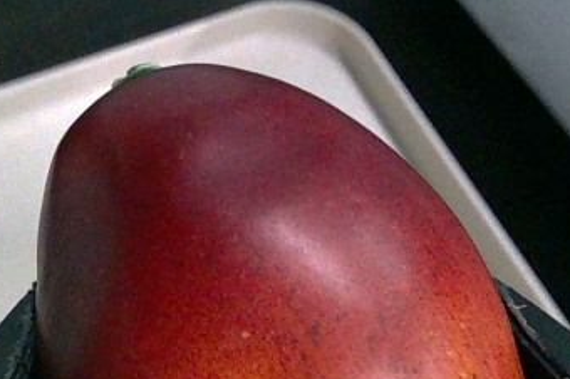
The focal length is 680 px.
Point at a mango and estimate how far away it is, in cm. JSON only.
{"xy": [274, 302], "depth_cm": 6.9}
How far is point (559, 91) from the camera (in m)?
0.18
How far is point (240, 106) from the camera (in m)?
0.09
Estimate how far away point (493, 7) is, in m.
0.20
